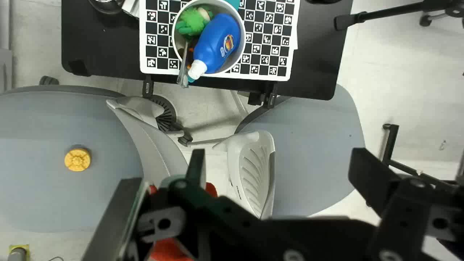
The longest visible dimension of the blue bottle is 124 mm.
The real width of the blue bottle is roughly 54 mm.
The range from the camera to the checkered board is 498 mm.
